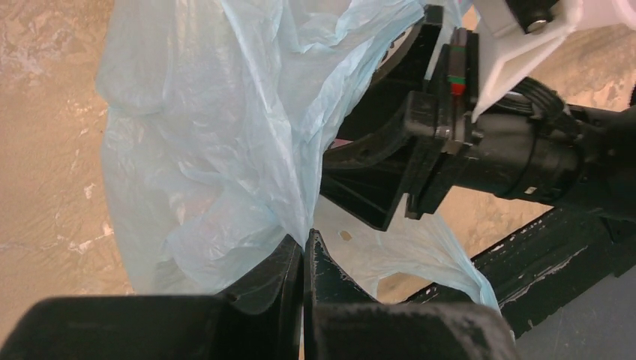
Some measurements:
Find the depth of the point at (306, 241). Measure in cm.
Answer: 12.8 cm
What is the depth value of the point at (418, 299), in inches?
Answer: 13.9 in
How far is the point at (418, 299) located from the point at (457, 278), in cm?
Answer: 8.3 cm
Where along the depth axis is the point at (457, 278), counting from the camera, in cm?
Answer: 28.3 cm
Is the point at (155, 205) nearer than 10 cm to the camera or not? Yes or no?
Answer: no
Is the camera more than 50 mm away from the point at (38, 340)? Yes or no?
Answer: no
